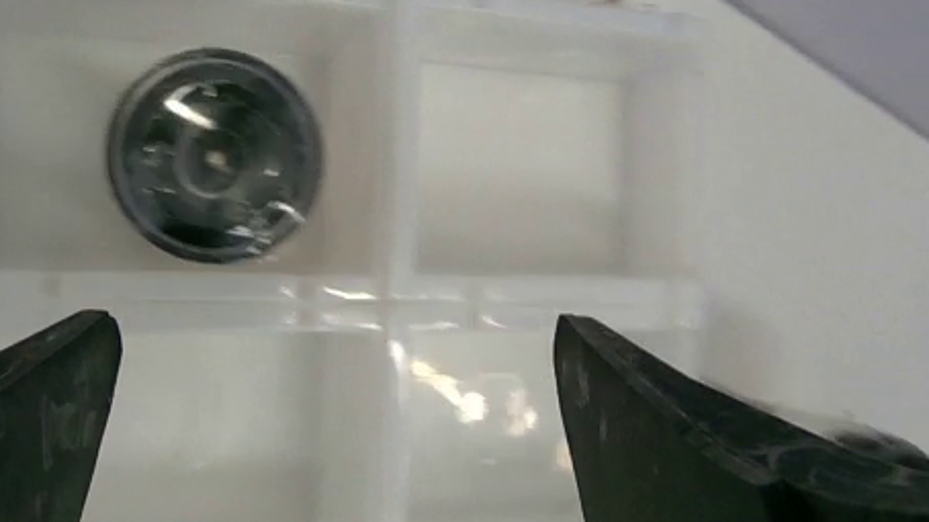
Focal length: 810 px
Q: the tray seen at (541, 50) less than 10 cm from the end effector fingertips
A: No.
